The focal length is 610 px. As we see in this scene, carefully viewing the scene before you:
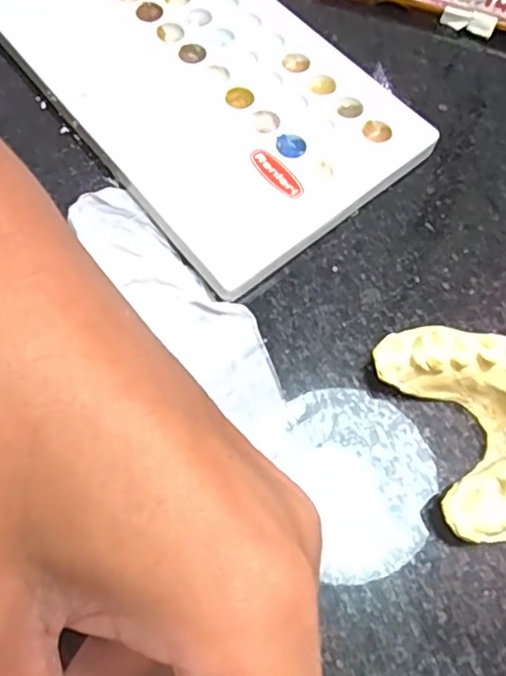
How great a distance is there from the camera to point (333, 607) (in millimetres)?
165

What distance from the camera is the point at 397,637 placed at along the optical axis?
16.4 cm

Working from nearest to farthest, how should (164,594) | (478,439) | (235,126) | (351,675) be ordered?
(164,594), (351,675), (478,439), (235,126)

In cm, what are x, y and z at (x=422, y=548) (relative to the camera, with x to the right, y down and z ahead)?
(4.4, 5.4, 17.2)

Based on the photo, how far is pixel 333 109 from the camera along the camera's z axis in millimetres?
209

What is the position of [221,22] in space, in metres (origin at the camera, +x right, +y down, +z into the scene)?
(-0.012, -0.120, 0.220)

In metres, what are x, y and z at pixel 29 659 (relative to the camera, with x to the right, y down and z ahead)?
(-0.040, 0.056, 0.113)

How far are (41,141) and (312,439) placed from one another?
14.1 cm

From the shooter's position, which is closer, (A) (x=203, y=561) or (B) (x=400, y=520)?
(A) (x=203, y=561)

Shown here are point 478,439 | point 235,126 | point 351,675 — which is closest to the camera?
point 351,675

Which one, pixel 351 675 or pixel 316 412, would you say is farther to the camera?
pixel 316 412

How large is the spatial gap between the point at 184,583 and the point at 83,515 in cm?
2.0

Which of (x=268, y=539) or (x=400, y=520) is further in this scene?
(x=400, y=520)

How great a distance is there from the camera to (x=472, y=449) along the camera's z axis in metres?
0.182

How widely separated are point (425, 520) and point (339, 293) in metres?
0.068

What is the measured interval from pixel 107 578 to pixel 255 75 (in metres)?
0.171

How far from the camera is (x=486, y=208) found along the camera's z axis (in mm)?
209

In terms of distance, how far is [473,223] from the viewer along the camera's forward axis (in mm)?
208

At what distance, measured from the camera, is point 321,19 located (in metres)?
0.238

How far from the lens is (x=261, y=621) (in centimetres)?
10.3

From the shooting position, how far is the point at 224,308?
0.618ft

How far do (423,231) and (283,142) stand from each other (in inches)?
2.18
